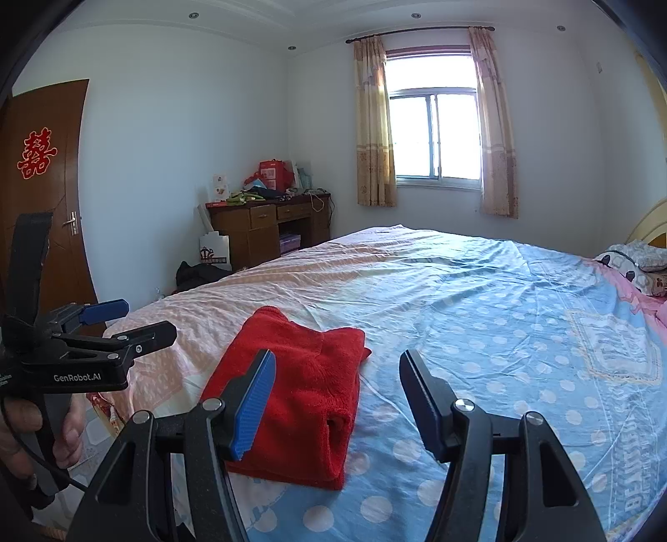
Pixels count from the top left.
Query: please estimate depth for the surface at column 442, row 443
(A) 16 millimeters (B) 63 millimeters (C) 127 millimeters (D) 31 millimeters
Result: B
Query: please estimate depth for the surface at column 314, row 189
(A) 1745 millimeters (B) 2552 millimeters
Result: B
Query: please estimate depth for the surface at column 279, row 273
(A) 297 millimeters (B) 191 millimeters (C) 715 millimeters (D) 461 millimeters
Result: C
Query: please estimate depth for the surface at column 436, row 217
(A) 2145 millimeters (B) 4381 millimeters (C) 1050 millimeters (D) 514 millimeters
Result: A
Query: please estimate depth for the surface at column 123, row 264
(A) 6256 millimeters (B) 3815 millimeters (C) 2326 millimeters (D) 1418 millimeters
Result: D
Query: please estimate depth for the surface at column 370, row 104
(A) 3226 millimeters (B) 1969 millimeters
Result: B
